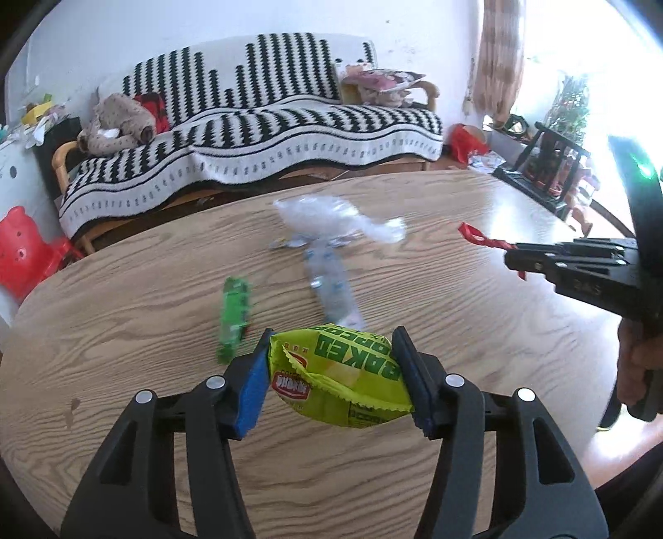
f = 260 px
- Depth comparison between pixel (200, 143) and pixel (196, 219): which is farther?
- Pixel (200, 143)
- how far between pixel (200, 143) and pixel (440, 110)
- 76.8 inches
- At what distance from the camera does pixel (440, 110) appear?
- 67.9 inches
